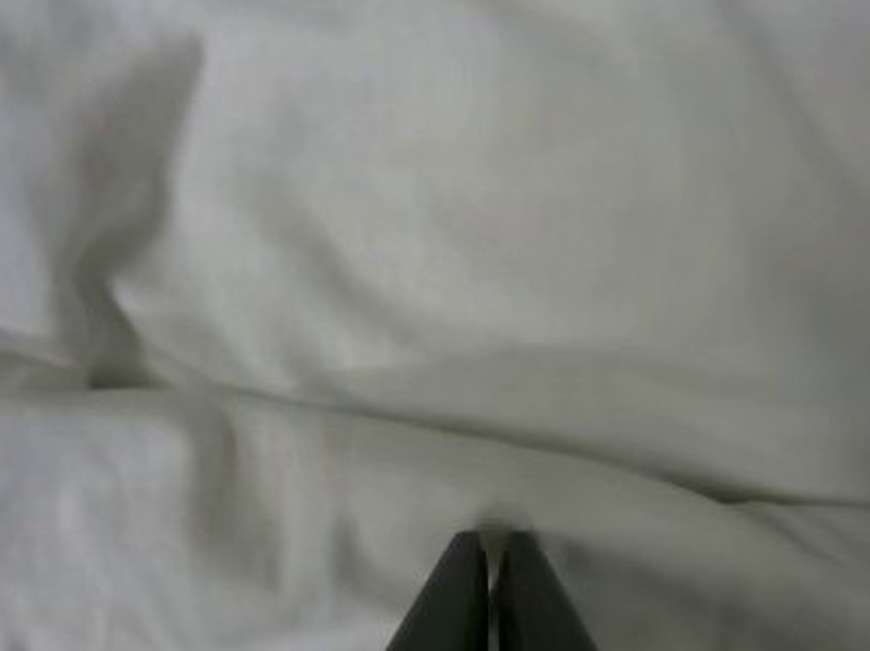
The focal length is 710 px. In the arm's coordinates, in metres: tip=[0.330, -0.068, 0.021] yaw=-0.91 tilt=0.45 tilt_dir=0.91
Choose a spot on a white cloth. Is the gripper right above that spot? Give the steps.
White cloth: pixel (636, 239)
Spot straight below the gripper: (507, 525)
Error right in the picture ≈ 0.021 m
Error up in the picture ≈ 0.048 m
Picture right, in the arm's axes = (cos(yaw), sin(yaw)) = (cos(-0.91), sin(-0.91)) = (0.614, -0.790)
Picture up, in the arm's axes = (-sin(yaw), cos(yaw)) = (0.790, 0.614)
Move = error right × picture right + error up × picture up = 0.021 × (0.614, -0.790) + 0.048 × (0.790, 0.614) = (0.051, 0.013) m
Goal = tip + move = (0.330, -0.068) + (0.051, 0.013) = (0.381, -0.055) m
Length of the move = √(0.051² + 0.013²) = 0.053 m
Lined up (within 0.02 m)? 0.053 ≥ 0.02, so no
